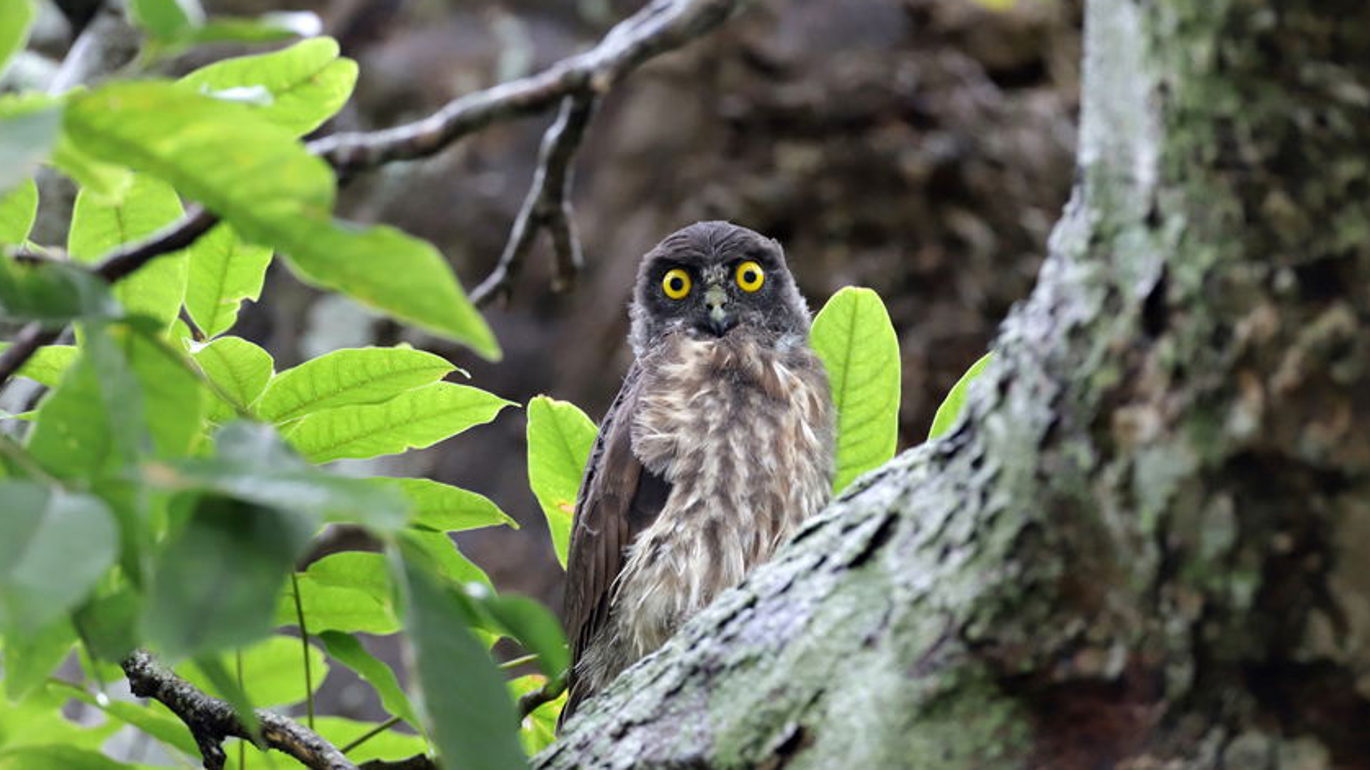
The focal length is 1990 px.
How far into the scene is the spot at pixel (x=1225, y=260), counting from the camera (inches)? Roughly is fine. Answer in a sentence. From the viewpoint of this photo, the spot at pixel (x=1225, y=260) is 20 inches away.
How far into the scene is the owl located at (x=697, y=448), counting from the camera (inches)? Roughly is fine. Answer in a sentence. From the viewpoint of this photo, the owl located at (x=697, y=448) is 36 inches away.
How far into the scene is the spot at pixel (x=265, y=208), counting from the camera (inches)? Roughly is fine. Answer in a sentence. From the viewpoint of this photo, the spot at pixel (x=265, y=208) is 20 inches away.
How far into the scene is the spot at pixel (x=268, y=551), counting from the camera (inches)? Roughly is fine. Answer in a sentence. From the viewpoint of this photo, the spot at pixel (x=268, y=551) is 19 inches away.
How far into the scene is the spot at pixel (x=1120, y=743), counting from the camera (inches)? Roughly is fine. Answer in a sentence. From the viewpoint of this photo, the spot at pixel (x=1120, y=743) is 20 inches away.
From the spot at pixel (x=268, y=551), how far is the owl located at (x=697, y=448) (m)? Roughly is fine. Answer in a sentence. The spot at pixel (x=268, y=551) and the owl located at (x=697, y=448) sit about 0.46 metres from each other.
